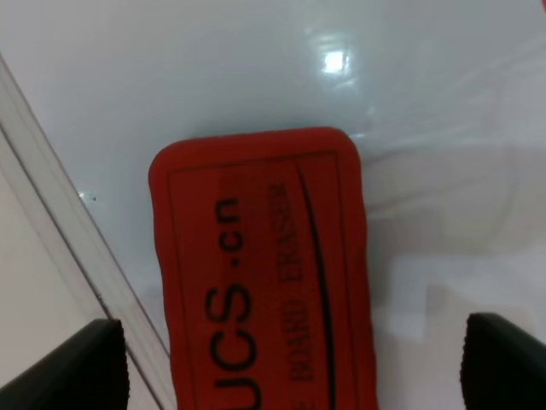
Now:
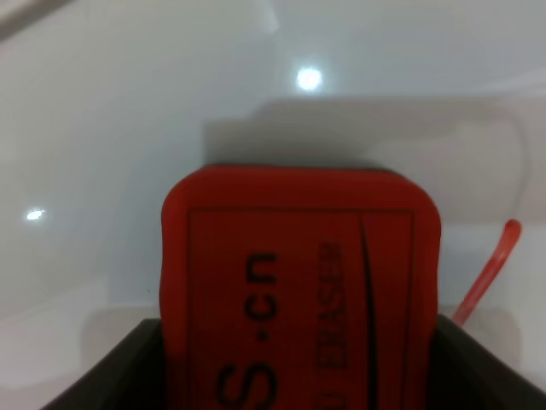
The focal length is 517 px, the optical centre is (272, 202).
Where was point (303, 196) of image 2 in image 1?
moved
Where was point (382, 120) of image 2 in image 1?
out of view
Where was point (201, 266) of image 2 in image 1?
moved
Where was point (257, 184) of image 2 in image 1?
moved
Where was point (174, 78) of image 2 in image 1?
out of view
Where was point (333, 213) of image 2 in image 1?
moved
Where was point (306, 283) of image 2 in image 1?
moved
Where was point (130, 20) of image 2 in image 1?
out of view
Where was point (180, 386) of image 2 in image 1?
moved
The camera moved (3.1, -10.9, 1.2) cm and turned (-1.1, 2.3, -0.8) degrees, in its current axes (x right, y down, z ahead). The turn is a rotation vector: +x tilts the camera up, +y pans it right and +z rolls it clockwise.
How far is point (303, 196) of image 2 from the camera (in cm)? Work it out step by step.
Match in image 1: it moved, so can't triangulate
Depth by eye ≈ 9.7 cm
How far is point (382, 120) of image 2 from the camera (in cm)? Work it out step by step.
Match in image 1: out of view, so can't triangulate
Depth by eye ≈ 12.1 cm
